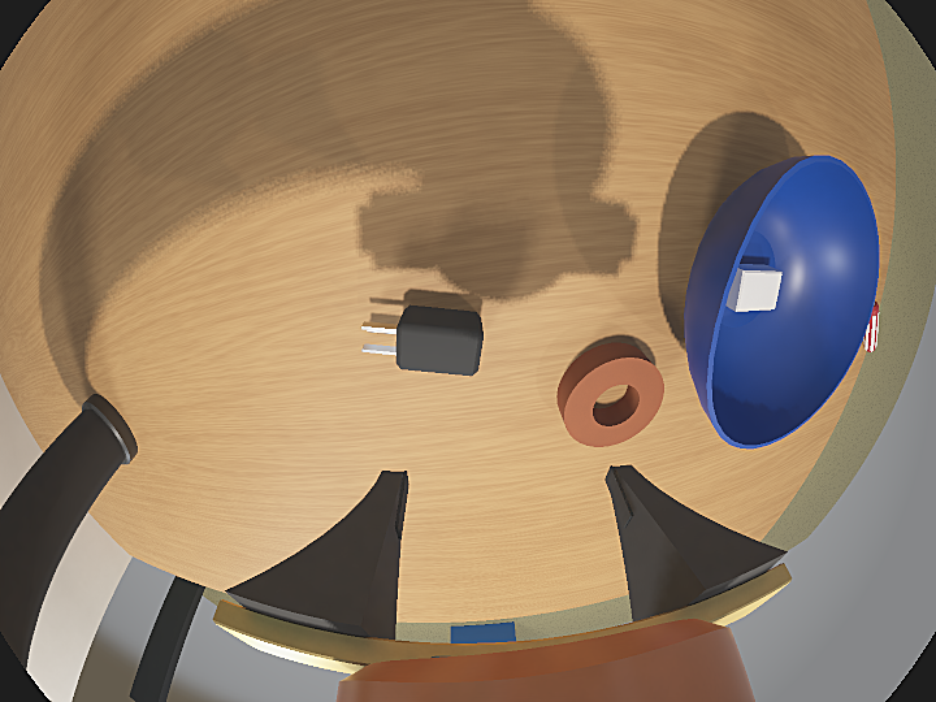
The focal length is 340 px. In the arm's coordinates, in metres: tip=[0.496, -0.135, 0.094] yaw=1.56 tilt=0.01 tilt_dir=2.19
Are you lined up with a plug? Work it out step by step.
Plug: at (433, 339)
Where the gripper would land: (486, 326)
Gap right in the picture ≈ -0.027 m
Gap up in the picture ≈ 0.006 m, after correcting for the viewing angle (in raw pixels, the point is below the landing spot)
Picture right, in the arm's axes = (cos(yaw), sin(yaw)) = (cos(1.56), sin(1.56)) = (0.011, 1.000)
Picture up, in the arm's axes = (-sin(yaw), cos(yaw)) = (-1.000, 0.011)
Move = gap right · picture right + gap up · picture up = -0.027 · (0.011, 1.000) + 0.006 · (-1.000, 0.011) = (-0.006, -0.027) m
Target = tip + move = (0.496, -0.135) + (-0.006, -0.027) = (0.490, -0.162) m
Length of the move = √((-0.006)² + (-0.027)²) = 0.028 m
Lined up (within 0.02 m)? 0.028 ≥ 0.02, so no
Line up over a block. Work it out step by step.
Block: at (754, 287)
Where the gripper would land: (486, 326)
Gap right in the picture ≈ 0.164 m
Gap up in the picture ≈ 0.042 m
Picture right, in the arm's axes = (cos(yaw), sin(yaw)) = (cos(1.56), sin(1.56)) = (0.011, 1.000)
Picture up, in the arm's axes = (-sin(yaw), cos(yaw)) = (-1.000, 0.011)
Move = gap right · picture right + gap up · picture up = 0.164 · (0.011, 1.000) + 0.042 · (-1.000, 0.011) = (-0.040, 0.164) m
Target = tip + move = (0.496, -0.135) + (-0.040, 0.164) = (0.456, 0.029) m
Length of the move = √((-0.040)² + 0.164²) = 0.169 m
Already lined up (within 0.02 m)? 0.169 ≥ 0.02, so no
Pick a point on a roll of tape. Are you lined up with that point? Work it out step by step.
Roll of tape: at (599, 377)
Where the gripper would land: (486, 326)
Gap right in the picture ≈ 0.064 m
Gap up in the picture ≈ -0.021 m
Picture right, in the arm's axes = (cos(yaw), sin(yaw)) = (cos(1.56), sin(1.56)) = (0.011, 1.000)
Picture up, in the arm's axes = (-sin(yaw), cos(yaw)) = (-1.000, 0.011)
Move = gap right · picture right + gap up · picture up = 0.064 · (0.011, 1.000) + (-0.021) · (-1.000, 0.011) = (0.022, 0.064) m
Target = tip + move = (0.496, -0.135) + (0.022, 0.064) = (0.518, -0.071) m
Length of the move = √(0.022² + 0.064²) = 0.068 m
Lined up (within 0.02 m)? 0.068 ≥ 0.02, so no
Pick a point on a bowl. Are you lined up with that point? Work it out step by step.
Bowl: at (813, 303)
Where the gripper would land: (486, 326)
Gap right in the picture ≈ 0.239 m
Gap up in the picture ≈ 0.040 m
Picture right, in the arm's axes = (cos(yaw), sin(yaw)) = (cos(1.56), sin(1.56)) = (0.011, 1.000)
Picture up, in the arm's axes = (-sin(yaw), cos(yaw)) = (-1.000, 0.011)
Move = gap right · picture right + gap up · picture up = 0.239 · (0.011, 1.000) + 0.040 · (-1.000, 0.011) = (-0.037, 0.239) m
Target = tip + move = (0.496, -0.135) + (-0.037, 0.239) = (0.459, 0.104) m
Length of the move = √((-0.037)² + 0.239²) = 0.242 m
Lined up (within 0.02 m)? 0.242 ≥ 0.02, so no
